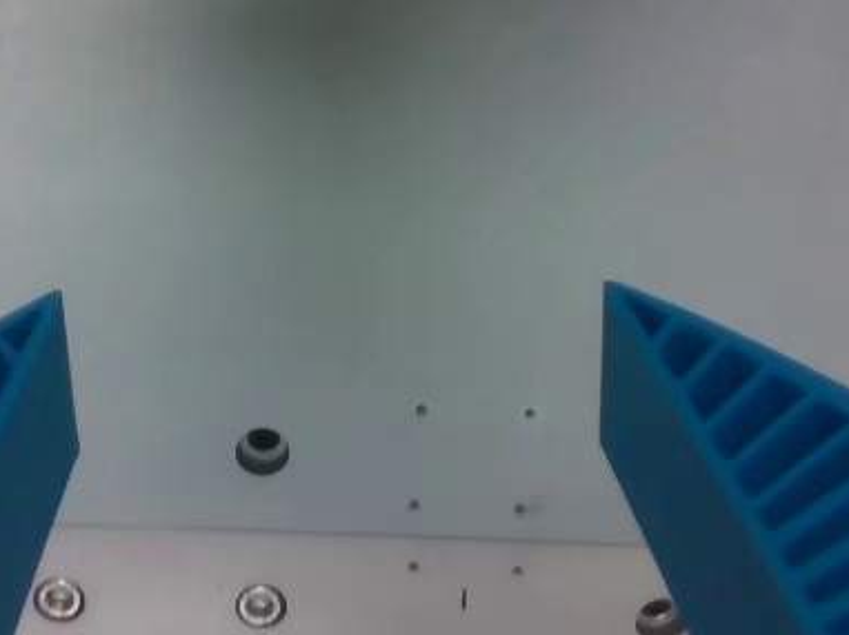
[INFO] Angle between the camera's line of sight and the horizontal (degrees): 65 deg
